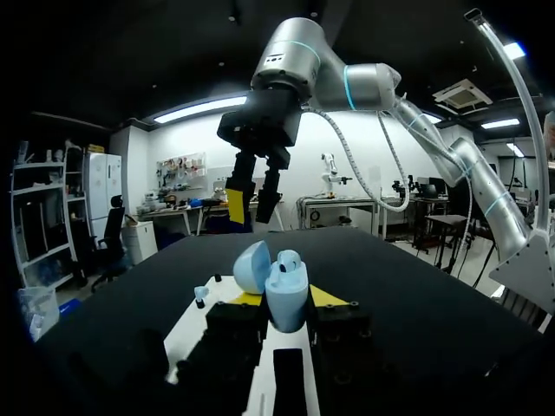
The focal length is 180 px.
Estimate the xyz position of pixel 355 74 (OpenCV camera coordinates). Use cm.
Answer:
(11.7, -25.6, 23.4)

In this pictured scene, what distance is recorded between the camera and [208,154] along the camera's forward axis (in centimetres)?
292.7

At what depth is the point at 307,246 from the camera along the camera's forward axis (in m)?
0.492

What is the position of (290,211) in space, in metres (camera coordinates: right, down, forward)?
(0.014, -0.121, 3.060)

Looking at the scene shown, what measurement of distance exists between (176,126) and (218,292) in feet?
12.793

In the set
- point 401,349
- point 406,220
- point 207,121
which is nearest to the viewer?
point 401,349

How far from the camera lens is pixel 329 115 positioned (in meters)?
2.921

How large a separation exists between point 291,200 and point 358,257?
8.837ft

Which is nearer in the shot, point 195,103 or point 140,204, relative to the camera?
point 195,103

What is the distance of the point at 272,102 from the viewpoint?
0.638 ft

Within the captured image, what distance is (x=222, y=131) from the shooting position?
22.0 cm

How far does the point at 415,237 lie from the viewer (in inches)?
93.11

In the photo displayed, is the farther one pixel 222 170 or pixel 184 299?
pixel 222 170

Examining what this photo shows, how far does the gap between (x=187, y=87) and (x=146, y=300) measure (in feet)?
11.780

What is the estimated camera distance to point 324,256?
415 millimetres

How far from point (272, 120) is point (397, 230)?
3.659 metres

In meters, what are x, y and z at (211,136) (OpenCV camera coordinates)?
(-1.446, -1.500, 2.894)

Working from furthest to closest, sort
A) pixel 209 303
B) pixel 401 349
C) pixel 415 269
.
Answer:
pixel 415 269, pixel 209 303, pixel 401 349

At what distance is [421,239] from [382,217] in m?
0.790

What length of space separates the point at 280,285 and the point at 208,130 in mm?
3579

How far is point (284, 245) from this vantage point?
508 mm

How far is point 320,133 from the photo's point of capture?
2935mm

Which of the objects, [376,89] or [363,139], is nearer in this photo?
[376,89]
